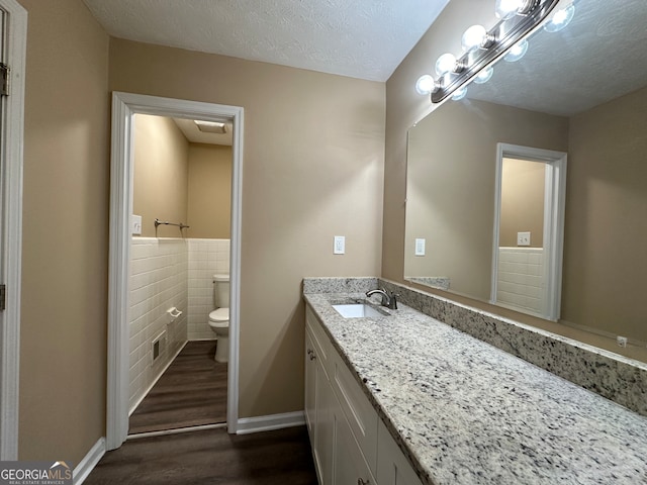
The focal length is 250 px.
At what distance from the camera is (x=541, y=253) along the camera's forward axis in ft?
2.79

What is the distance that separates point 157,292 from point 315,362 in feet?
5.45

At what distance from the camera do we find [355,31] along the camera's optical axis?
1428 millimetres

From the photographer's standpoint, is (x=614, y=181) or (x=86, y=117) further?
(x=86, y=117)

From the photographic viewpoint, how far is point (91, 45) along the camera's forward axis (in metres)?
1.35

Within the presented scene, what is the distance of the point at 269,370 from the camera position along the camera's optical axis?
1725mm

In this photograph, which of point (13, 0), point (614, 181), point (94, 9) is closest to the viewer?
point (614, 181)

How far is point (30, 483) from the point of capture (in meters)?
1.01

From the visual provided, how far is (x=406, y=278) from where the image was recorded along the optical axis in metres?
1.58

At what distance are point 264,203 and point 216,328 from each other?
5.21ft

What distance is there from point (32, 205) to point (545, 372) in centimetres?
193

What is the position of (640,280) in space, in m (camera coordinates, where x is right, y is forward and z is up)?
(0.78, 0.62, -0.09)

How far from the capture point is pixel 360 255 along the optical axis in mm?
1873

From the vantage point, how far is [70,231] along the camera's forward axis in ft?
4.05

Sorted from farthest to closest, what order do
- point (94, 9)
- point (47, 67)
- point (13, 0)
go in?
point (94, 9), point (47, 67), point (13, 0)

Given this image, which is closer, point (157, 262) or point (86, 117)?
point (86, 117)

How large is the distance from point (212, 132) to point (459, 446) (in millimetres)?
3344

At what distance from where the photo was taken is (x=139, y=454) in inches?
58.1

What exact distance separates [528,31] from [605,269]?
2.68 feet

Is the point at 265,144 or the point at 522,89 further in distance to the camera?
the point at 265,144

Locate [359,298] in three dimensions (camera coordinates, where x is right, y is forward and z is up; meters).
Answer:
(0.24, 1.67, -0.37)

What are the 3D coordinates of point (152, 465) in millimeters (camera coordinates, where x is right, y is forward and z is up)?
(-950, 1407, -1236)

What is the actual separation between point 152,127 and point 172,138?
0.52 m
